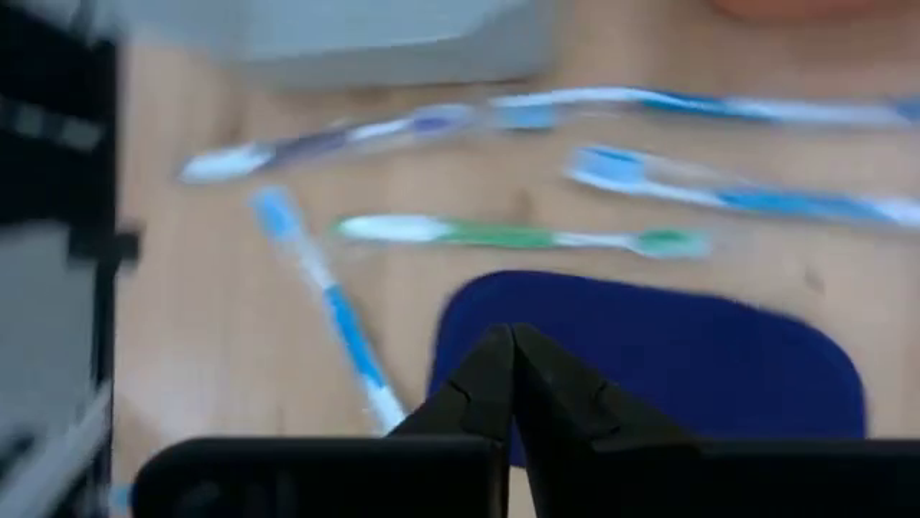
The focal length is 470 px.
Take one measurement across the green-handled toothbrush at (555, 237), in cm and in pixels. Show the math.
Real span ~ 19.5 cm
Edges: (334, 225), (708, 246)
Span in pixels = sqrt((708 - 334)**2 + (246 - 225)**2) = 375 px
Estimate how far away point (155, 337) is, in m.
0.30
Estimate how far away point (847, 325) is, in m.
0.20
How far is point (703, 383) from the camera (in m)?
0.21
